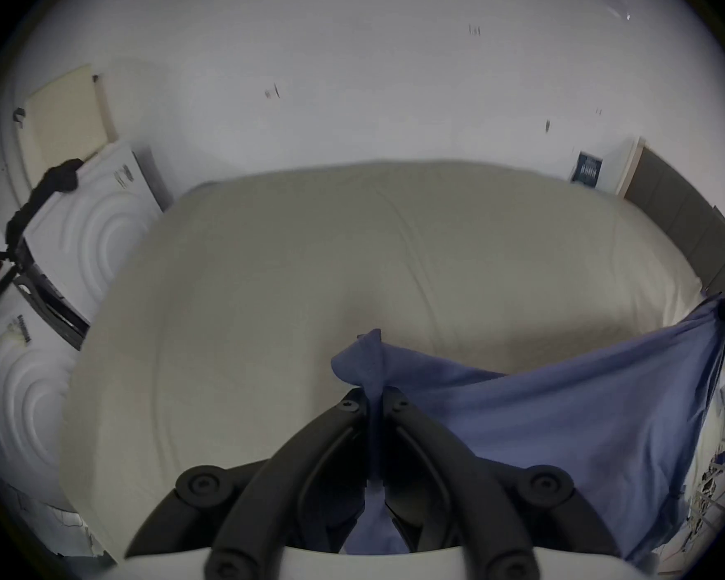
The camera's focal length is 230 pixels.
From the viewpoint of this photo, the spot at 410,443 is 3 in away.
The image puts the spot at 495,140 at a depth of 25 in.
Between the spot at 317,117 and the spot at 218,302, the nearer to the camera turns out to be the spot at 218,302.
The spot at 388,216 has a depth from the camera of 18 in.
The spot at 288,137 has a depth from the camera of 26 in.
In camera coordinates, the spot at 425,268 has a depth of 14 in.
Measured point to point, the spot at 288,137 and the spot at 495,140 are 29 in apart.
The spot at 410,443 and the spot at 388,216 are 17 in apart.
